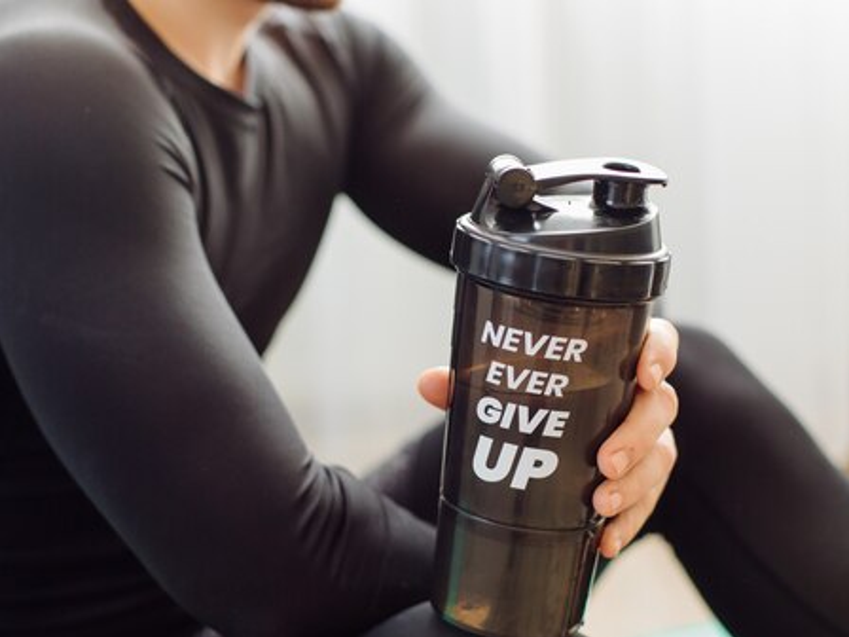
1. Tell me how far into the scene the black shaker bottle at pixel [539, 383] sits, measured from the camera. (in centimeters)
about 99.6 centimeters
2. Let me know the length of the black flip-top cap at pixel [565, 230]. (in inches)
about 3.6 inches
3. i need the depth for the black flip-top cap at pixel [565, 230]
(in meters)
about 0.976 meters
